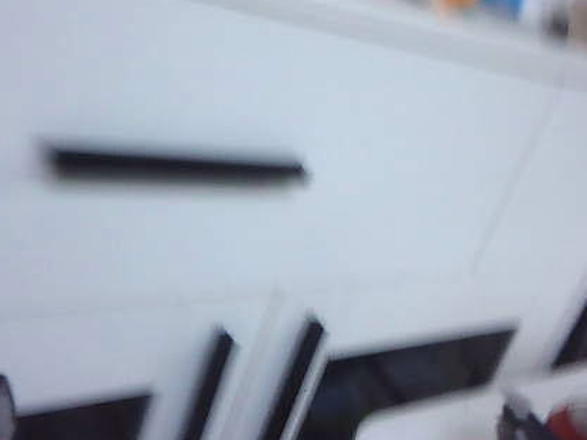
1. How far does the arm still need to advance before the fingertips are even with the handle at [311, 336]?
About 283 mm, forward only.
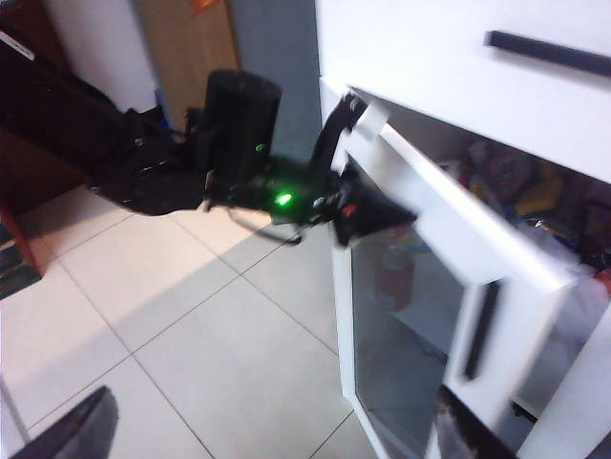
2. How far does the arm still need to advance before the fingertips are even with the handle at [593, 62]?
About 273 mm, forward only.
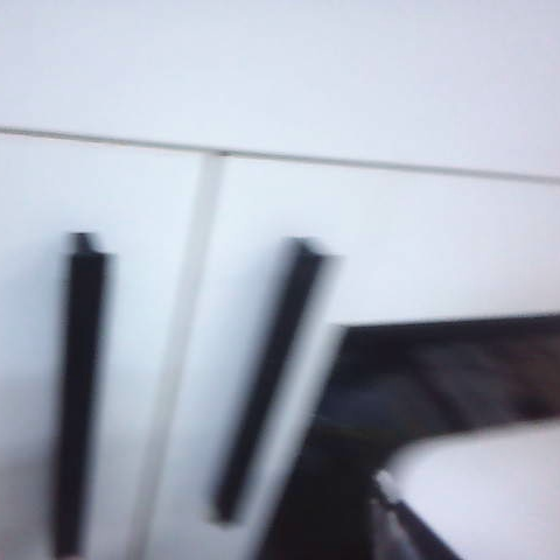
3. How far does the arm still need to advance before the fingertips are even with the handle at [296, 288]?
About 99 mm, forward only.
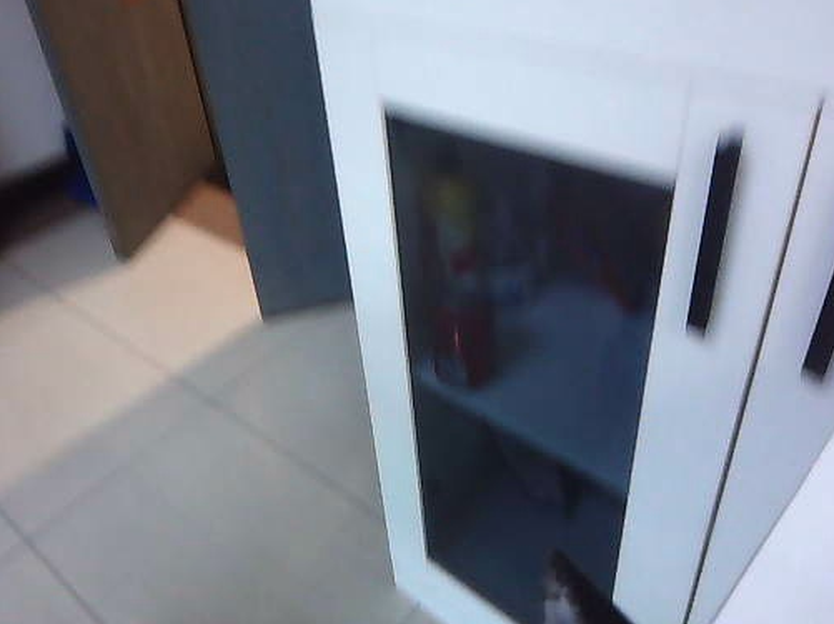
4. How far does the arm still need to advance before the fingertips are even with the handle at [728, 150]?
About 358 mm, forward only.
